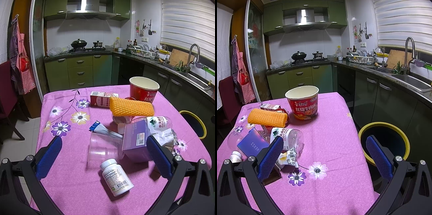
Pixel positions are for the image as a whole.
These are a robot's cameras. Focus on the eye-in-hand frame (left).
Seen from the camera, the purple box at (135, 139) lies at a depth of 203 mm.
Along the camera's viewing axis, the white pill bottle at (116, 176) is 166 mm out.
Of the surface at (68, 127) and the surface at (69, 73), the shallower in depth is the surface at (68, 127).
The segment joining the purple box at (135, 139) and the white pill bottle at (116, 176) has a length of 88 mm.
Between the purple flowered tablecloth at (65, 182) and the surface at (174, 99), the greater distance from the camera belongs to the surface at (174, 99).
